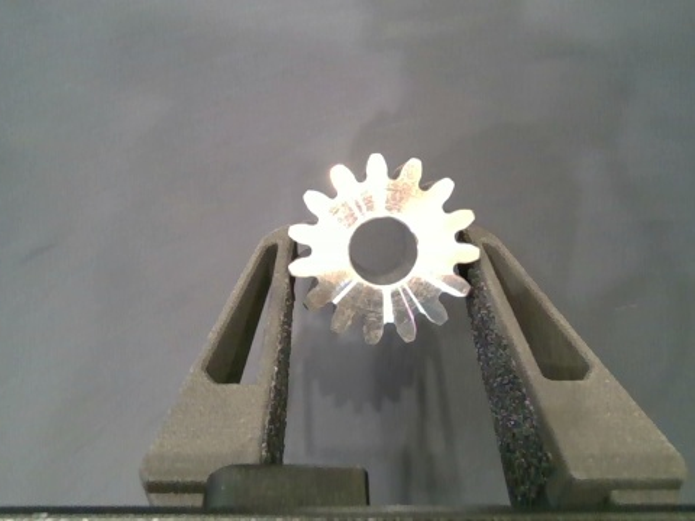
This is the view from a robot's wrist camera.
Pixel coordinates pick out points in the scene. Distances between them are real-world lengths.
The distance of pixel (x=254, y=313) from pixel (x=689, y=430) is about 18.0 centimetres.
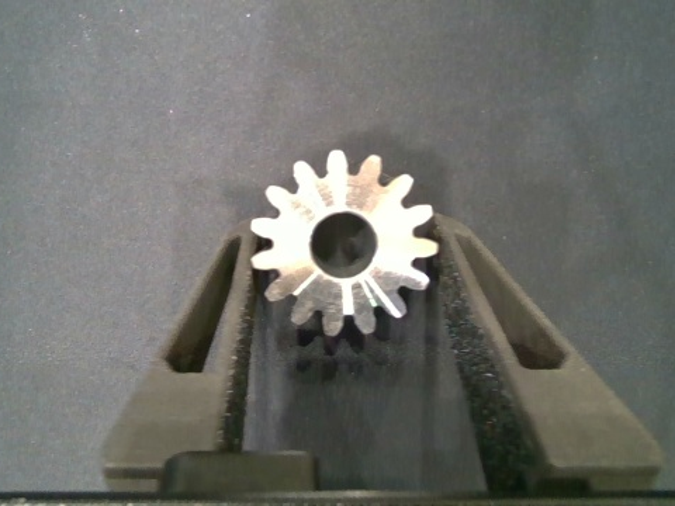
The distance of the larger gear at (x=341, y=252) from pixel (x=468, y=108) is about 5.3 centimetres.
